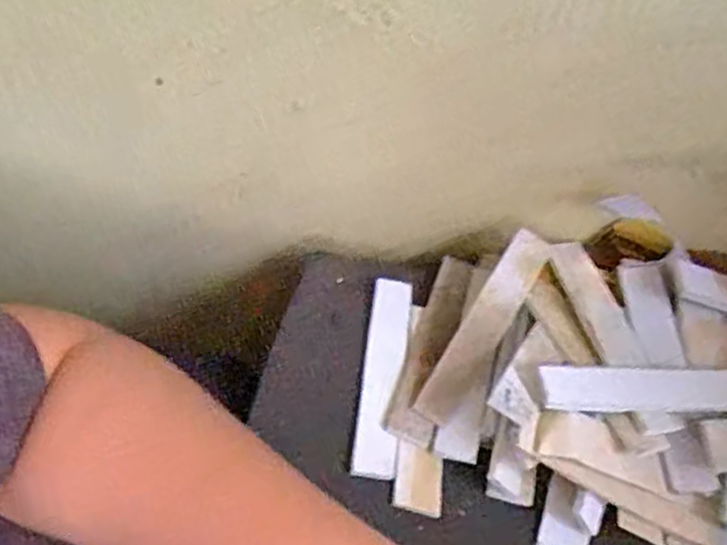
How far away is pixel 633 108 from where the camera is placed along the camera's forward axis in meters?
0.304

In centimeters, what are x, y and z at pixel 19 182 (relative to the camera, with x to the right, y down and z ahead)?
(-22.3, -5.9, 44.6)

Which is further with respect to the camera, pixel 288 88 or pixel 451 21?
pixel 288 88

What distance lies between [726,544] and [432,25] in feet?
0.860

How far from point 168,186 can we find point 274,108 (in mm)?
108

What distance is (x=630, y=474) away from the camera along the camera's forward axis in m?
0.320

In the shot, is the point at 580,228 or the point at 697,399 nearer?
the point at 697,399

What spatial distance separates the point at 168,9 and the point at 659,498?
313 mm

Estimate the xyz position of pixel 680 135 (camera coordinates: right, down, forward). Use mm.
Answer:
(136, -59, 309)

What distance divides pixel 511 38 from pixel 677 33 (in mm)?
62

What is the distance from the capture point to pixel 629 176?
1.092ft

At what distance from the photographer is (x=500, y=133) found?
0.325 metres

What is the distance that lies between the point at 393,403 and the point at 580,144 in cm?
14.9

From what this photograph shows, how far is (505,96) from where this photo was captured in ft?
1.009

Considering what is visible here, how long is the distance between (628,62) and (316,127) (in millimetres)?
146

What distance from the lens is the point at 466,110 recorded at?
317 mm

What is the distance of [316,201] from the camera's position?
1.307 feet

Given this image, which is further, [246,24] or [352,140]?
[352,140]

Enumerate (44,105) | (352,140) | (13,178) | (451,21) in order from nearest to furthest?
(451,21) → (352,140) → (44,105) → (13,178)

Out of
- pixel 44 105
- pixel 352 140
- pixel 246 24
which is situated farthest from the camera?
pixel 44 105

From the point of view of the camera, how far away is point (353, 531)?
264mm

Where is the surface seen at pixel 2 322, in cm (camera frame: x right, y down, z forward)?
(-15.5, 2.1, 29.6)

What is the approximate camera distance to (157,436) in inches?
11.28
